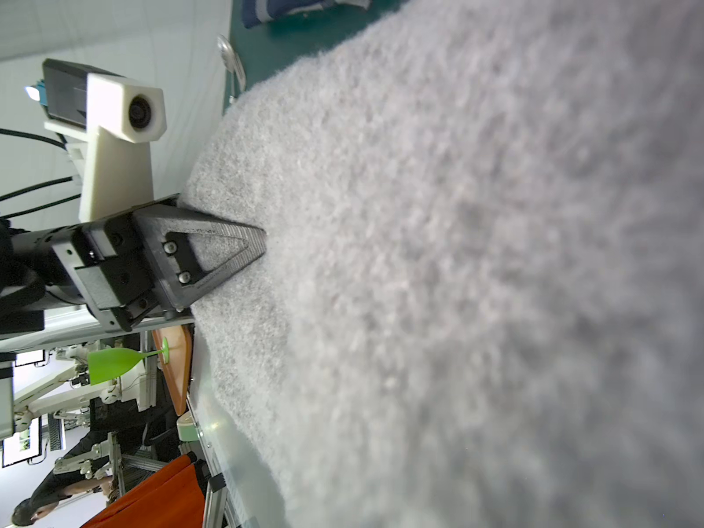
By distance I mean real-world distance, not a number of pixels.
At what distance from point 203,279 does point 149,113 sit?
0.093 metres

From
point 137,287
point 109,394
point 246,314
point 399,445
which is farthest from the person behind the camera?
point 109,394

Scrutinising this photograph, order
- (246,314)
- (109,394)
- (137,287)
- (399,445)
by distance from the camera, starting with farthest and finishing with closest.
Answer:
(109,394)
(137,287)
(246,314)
(399,445)

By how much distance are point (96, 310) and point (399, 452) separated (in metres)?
0.192

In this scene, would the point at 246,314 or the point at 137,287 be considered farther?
the point at 137,287

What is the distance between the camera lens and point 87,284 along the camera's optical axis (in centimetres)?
18.0

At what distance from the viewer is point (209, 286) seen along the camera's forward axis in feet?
0.640

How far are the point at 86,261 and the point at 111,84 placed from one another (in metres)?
0.090

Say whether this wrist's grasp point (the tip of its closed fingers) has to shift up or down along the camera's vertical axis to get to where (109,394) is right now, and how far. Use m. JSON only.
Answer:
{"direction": "down", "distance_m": 0.375}

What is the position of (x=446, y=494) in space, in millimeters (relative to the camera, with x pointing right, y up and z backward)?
(23, -51, -68)

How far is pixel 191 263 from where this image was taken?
7.50 inches

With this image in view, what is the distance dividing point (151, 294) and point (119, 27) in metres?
0.522

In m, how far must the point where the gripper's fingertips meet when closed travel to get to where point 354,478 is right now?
0.018

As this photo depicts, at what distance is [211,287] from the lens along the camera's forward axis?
0.195 meters

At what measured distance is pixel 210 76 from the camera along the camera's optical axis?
0.570 m

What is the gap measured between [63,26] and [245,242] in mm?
551

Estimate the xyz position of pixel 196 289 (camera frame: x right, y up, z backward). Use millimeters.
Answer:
(-95, -15, -194)

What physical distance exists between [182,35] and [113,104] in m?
0.479

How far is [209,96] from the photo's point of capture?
58.5 centimetres

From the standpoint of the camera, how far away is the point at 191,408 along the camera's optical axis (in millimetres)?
812

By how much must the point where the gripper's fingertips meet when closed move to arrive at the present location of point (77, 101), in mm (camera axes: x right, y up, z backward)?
(-164, 133, -83)

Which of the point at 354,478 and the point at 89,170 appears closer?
the point at 354,478

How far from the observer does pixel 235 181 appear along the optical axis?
0.179 m

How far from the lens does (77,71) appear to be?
172mm

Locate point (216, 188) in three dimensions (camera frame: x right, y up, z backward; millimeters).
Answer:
(-79, 42, -184)
